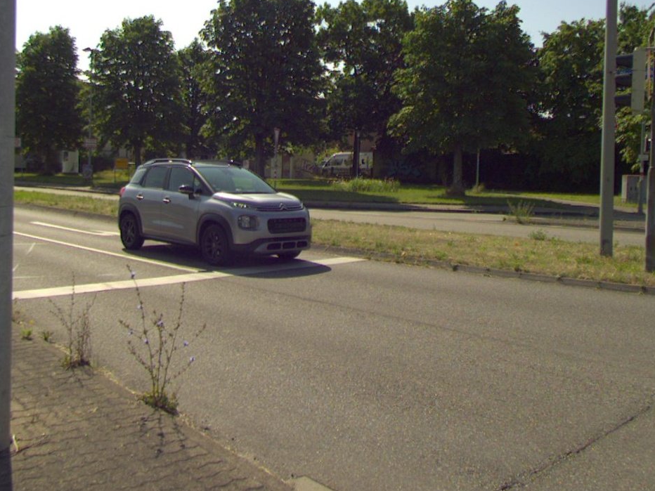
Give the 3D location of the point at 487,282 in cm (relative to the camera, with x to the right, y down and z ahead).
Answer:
(207, 45, 958)

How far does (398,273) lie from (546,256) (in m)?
2.68

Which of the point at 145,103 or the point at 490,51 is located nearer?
the point at 490,51

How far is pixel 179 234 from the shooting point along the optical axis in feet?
37.5

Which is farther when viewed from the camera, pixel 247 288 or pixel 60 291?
pixel 247 288

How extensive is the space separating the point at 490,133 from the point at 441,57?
4.50m

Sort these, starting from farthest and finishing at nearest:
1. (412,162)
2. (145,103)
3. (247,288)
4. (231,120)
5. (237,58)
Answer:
(412,162), (145,103), (231,120), (237,58), (247,288)

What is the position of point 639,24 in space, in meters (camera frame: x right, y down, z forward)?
(19.09, -13.20, 44.44)

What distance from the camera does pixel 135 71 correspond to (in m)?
45.9

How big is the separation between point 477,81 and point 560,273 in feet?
77.9

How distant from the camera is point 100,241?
13.6 m

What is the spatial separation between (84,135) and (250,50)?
20801 mm

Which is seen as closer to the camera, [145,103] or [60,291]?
[60,291]

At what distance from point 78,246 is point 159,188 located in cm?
201

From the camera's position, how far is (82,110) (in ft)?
144

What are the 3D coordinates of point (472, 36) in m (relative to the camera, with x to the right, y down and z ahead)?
(6.93, -9.71, 33.81)

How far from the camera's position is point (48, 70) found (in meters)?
49.7

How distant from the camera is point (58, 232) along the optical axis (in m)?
15.1

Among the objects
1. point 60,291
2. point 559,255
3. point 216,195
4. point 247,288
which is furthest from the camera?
point 559,255

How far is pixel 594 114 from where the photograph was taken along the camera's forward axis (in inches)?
1818

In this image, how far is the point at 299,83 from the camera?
125 ft

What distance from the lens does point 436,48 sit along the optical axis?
33057 mm

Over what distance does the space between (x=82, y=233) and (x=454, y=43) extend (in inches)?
902
